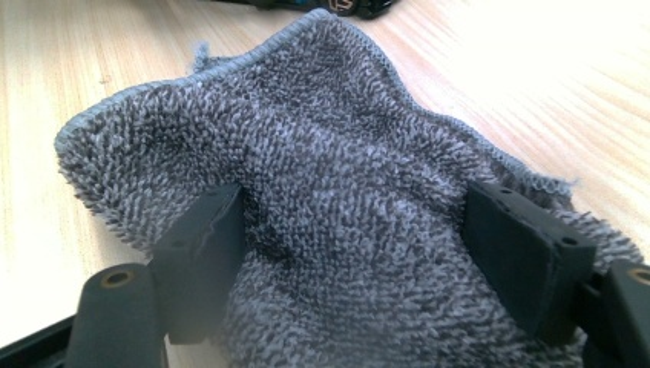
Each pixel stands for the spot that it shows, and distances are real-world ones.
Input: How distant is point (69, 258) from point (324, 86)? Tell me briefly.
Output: Approximately 107mm.
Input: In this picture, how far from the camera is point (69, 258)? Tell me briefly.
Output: Maybe 112mm.
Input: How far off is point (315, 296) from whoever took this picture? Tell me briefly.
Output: Estimated at 83mm.
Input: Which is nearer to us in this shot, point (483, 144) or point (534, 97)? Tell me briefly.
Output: Point (483, 144) is the nearer one.
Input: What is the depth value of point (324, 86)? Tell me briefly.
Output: 126mm or so.
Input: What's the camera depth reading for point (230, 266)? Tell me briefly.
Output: Roughly 82mm from the viewpoint.
